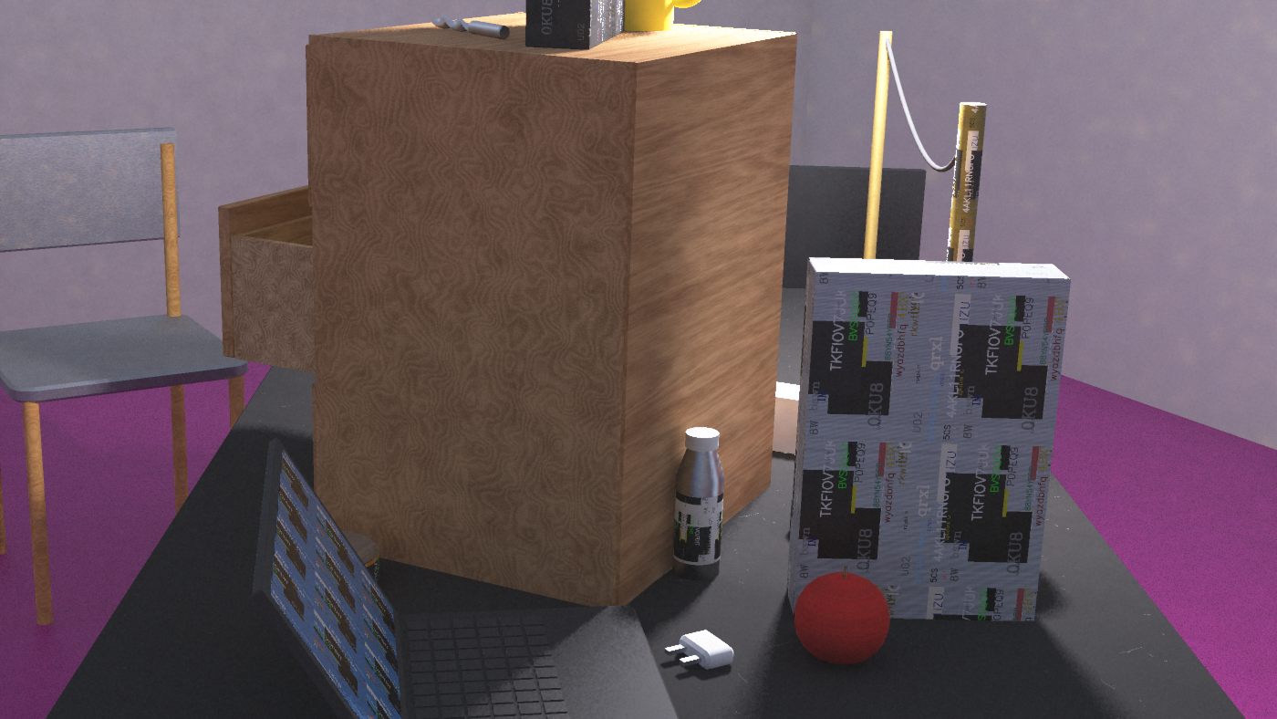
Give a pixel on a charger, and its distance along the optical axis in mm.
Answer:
[702,651], 1344 mm

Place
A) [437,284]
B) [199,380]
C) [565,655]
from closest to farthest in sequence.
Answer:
1. [565,655]
2. [437,284]
3. [199,380]

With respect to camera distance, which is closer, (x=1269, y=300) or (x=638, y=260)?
(x=638, y=260)

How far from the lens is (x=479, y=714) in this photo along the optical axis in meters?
1.232

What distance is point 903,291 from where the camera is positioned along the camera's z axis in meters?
1.371

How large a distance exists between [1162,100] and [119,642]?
3.805 meters

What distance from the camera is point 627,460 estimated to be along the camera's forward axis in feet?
4.644

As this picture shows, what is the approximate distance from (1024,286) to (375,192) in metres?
0.555

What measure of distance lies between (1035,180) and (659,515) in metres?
3.733

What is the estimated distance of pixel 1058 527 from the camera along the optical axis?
5.494 ft

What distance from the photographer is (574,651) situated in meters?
1.342

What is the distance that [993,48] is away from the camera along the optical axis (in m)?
5.066

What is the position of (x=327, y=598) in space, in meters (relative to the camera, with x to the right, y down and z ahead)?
(-0.222, 0.170, 1.197)

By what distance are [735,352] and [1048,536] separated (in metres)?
0.361

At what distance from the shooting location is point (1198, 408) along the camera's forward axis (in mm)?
4573

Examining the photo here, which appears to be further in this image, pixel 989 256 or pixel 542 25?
pixel 989 256

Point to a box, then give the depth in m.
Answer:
[928,432], 1.405 m

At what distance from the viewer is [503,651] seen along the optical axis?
4.388 feet

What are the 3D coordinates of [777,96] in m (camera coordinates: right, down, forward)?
(0.134, -0.253, 1.611)
